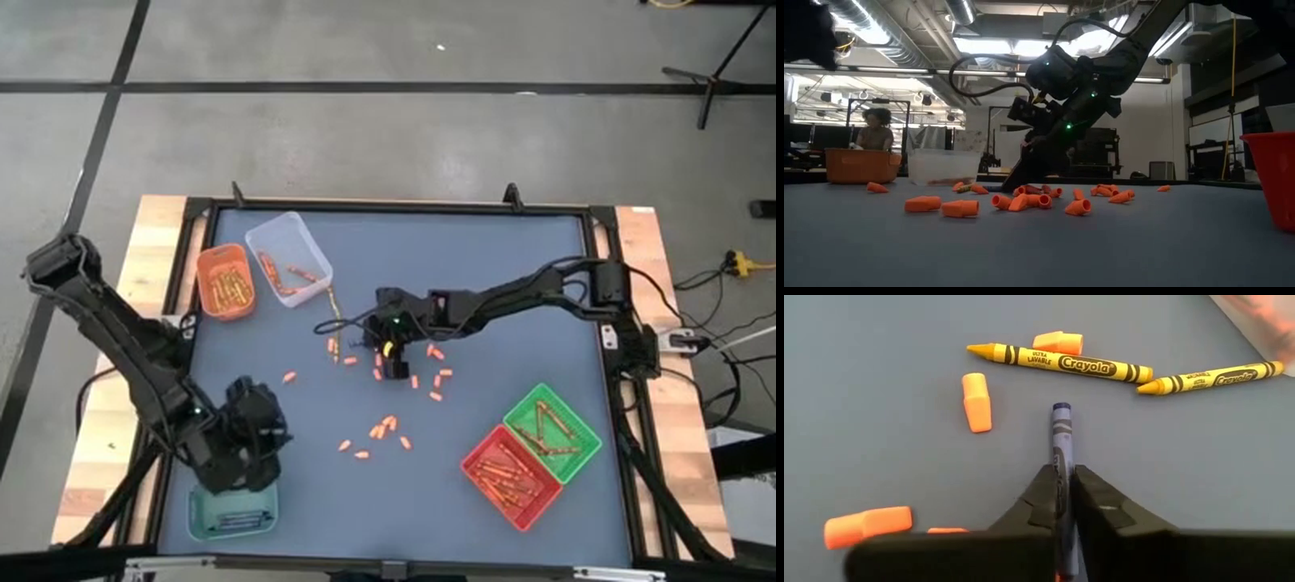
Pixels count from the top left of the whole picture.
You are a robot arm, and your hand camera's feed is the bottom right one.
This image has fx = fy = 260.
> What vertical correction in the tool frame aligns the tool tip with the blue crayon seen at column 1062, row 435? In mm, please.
up 20 mm
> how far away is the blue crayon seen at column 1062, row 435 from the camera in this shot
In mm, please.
104 mm
